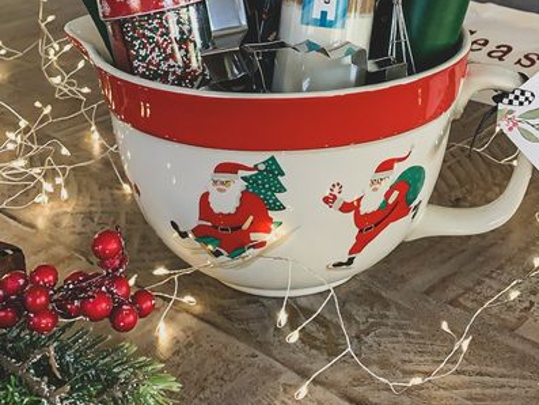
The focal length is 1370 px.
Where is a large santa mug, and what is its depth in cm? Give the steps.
Location: (295, 170)
Edge pixels: (124, 166), (527, 178)
Span in the image = sqrt((527 - 124)^2 + (178 - 166)^2) = 403 px
Actual span: about 23.4 cm
Depth = focal length * actual span / span in the image = 1370 * 23.4 / 403 = 79.5 cm
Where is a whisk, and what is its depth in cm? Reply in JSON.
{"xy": [397, 11], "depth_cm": 82.7}
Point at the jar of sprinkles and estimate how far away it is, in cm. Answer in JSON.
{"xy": [158, 14], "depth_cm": 80.4}
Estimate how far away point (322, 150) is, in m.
0.769
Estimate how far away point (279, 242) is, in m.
0.801
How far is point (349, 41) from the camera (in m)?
0.821
